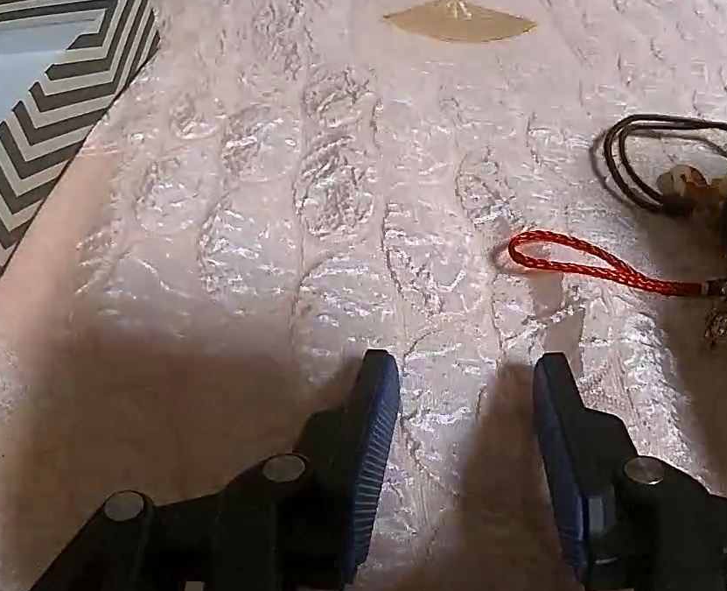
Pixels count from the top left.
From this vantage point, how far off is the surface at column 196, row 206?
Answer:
It's about 16.6 centimetres away.
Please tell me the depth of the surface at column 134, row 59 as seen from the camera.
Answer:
I'd say 20.5 centimetres.
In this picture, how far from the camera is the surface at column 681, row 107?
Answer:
I'd estimate 18.7 centimetres.
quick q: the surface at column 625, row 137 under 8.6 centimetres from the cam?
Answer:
no
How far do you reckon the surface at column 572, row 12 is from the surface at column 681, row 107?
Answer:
approx 8.5 centimetres
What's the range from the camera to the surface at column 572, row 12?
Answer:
23.2 centimetres, roughly.
